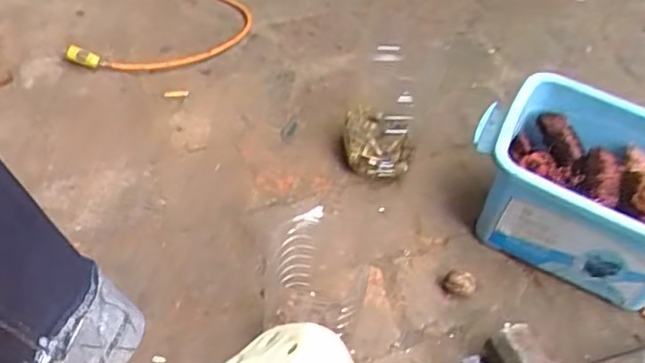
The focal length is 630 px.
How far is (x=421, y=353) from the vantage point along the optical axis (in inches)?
27.36

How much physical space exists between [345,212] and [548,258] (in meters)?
0.251

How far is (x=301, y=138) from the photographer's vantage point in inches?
35.04

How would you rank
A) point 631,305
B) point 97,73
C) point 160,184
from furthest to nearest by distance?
point 97,73
point 160,184
point 631,305

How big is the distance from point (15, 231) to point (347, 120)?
51.0 cm

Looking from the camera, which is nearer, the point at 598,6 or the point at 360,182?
the point at 360,182

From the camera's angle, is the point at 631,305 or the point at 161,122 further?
the point at 161,122

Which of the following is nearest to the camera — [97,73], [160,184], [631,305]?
[631,305]

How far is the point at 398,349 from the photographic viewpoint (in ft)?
2.290

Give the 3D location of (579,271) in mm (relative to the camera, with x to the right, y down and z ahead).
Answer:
(292, 102, 721)

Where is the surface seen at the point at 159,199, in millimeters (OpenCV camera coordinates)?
(-206, 23, 801)

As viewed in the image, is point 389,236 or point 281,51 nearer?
point 389,236

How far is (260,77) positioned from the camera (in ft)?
3.140

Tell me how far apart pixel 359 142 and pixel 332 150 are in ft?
0.197

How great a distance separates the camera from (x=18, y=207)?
1.335 feet

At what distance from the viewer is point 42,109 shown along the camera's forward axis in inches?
34.51

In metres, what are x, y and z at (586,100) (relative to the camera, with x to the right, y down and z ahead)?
(0.307, -0.094, 0.738)

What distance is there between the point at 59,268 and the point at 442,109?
2.008 ft

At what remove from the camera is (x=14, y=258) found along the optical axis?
1.321 feet

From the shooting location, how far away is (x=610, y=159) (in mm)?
721

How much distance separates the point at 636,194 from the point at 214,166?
1.663ft

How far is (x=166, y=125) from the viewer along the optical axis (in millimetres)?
885

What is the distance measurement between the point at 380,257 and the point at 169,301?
0.252m
